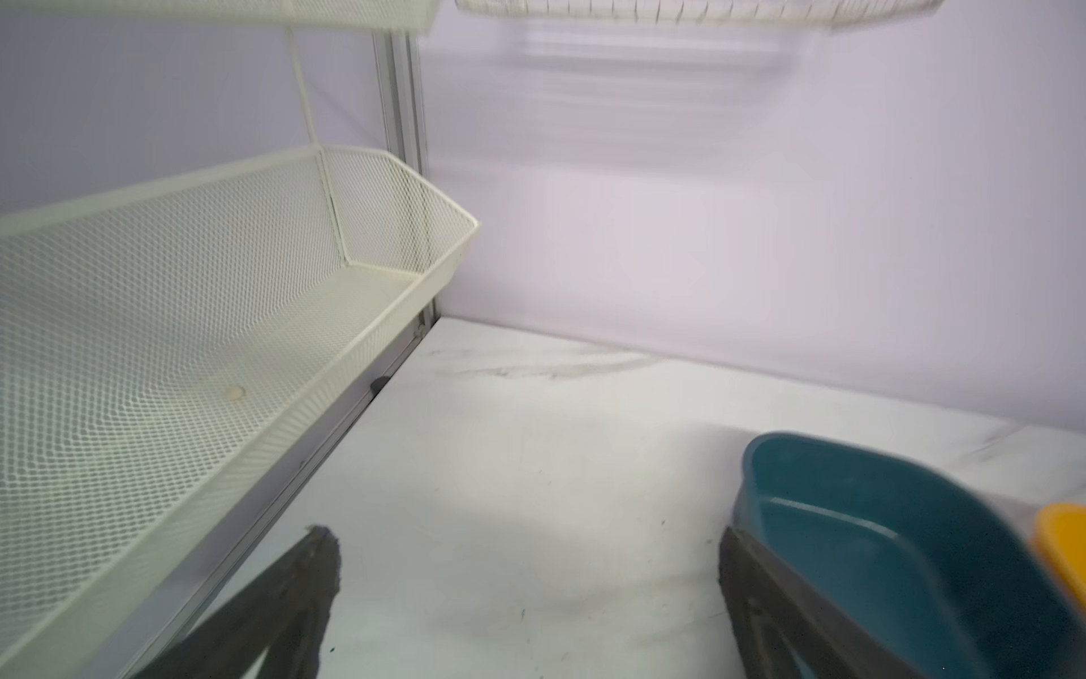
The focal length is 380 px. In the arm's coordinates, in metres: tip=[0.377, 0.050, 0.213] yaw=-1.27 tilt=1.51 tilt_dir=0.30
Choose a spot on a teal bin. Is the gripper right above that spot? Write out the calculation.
Teal bin: pixel (884, 533)
Going straight down, the gripper lands: below the image
Offset right in the image ≈ 0.284 m
Offset up in the image ≈ 0.125 m
Image right, in the arm's axes = (cos(yaw), sin(yaw)) = (cos(-1.27), sin(-1.27)) = (0.296, -0.955)
Image up, in the arm's axes = (-sin(yaw), cos(yaw)) = (0.955, 0.296)
Move = offset right · image right + offset up · image up = 0.284 · (0.296, -0.955) + 0.125 · (0.955, 0.296) = (0.203, -0.234) m
New position = tip + move = (0.377, 0.050) + (0.203, -0.234) = (0.580, -0.184) m
Length of the move = √(0.203² + (-0.234)²) = 0.310 m
Lined up (within 0.02 m)? 0.310 ≥ 0.02, so no
